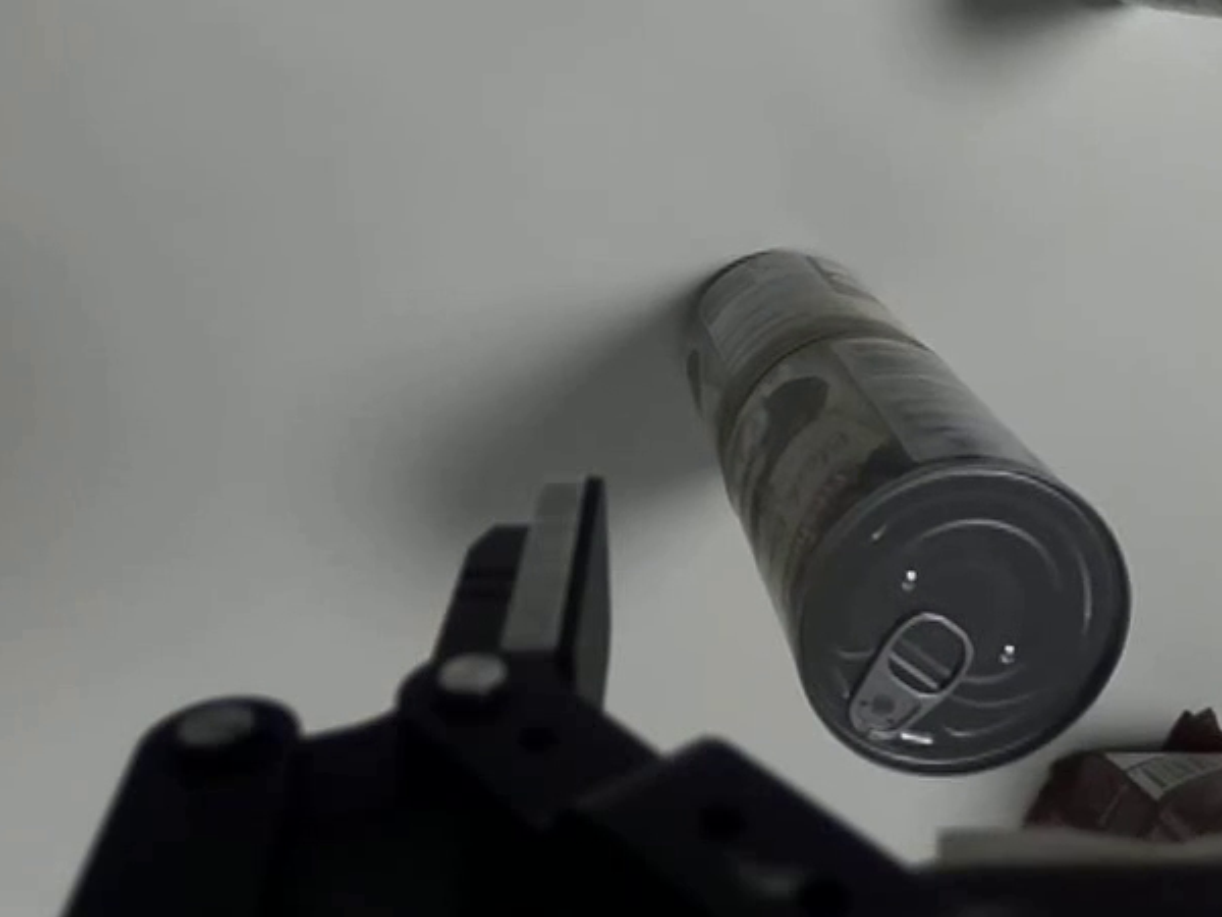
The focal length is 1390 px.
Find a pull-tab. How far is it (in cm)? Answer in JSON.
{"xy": [915, 671], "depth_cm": 30.2}
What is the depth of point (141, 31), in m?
0.43
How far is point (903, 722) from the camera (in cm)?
30.4
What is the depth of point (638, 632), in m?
0.52
